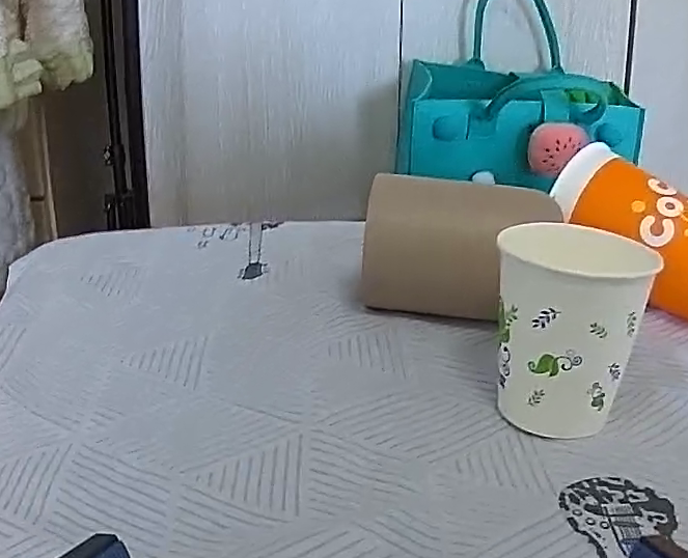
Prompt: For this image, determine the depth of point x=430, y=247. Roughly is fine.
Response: 400 millimeters

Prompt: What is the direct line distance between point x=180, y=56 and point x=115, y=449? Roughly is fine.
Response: 781 millimeters

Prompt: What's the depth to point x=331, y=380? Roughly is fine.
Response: 367 millimeters

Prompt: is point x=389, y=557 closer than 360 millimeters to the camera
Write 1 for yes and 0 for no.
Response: 1

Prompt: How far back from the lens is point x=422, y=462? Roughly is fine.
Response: 309 millimeters

